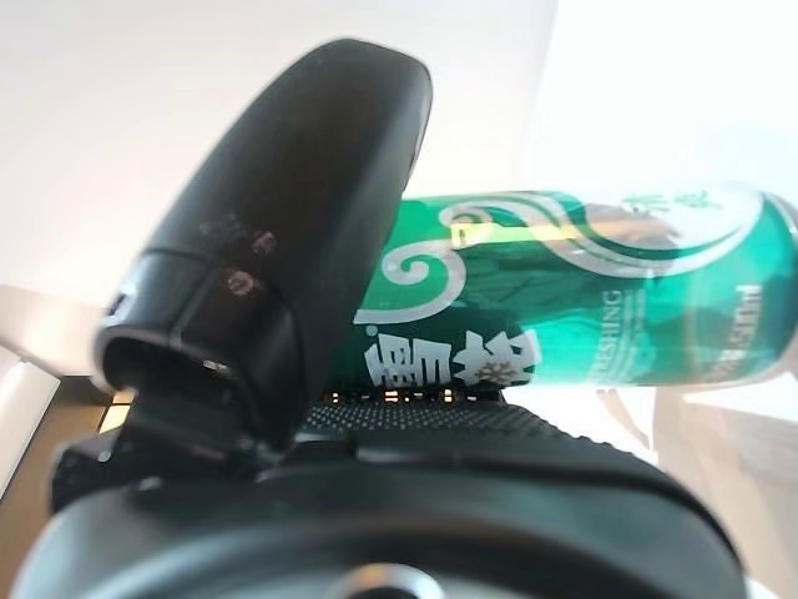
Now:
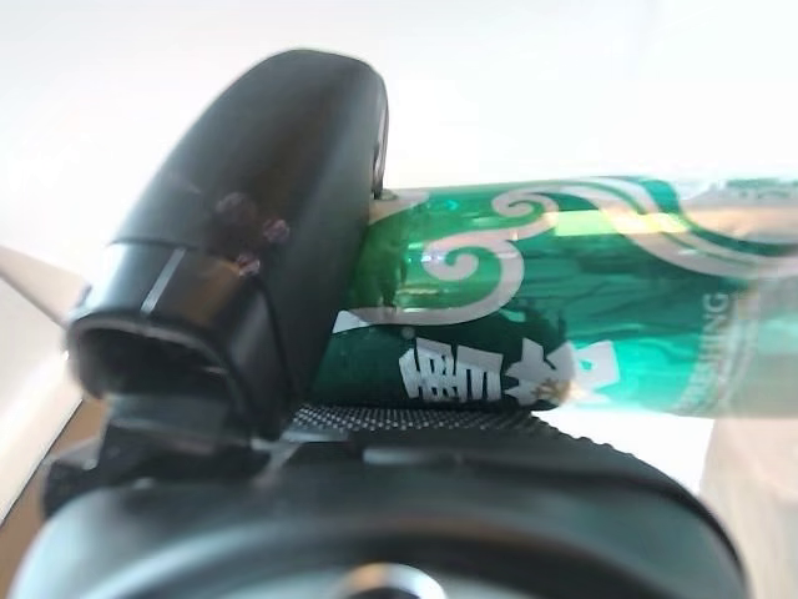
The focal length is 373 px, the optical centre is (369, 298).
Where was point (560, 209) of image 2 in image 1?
moved
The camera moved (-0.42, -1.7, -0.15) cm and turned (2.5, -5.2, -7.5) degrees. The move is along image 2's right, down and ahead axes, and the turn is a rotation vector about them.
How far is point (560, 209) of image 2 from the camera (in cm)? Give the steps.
Same point in image 1: it moved, so can't triangulate
Estimated depth ≈ 7.7 cm
